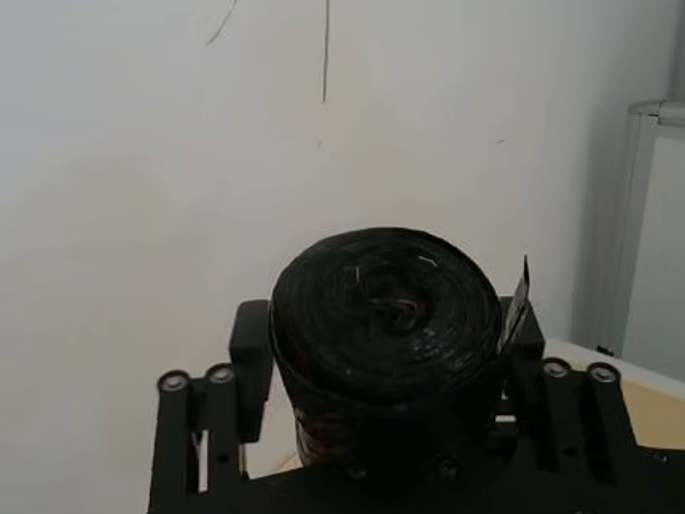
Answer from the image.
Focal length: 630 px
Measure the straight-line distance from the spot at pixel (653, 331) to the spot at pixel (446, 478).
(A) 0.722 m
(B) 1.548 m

A

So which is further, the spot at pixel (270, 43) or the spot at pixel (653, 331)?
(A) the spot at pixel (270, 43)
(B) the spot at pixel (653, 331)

B

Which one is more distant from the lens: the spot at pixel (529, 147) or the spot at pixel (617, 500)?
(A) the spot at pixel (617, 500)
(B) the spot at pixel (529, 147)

B

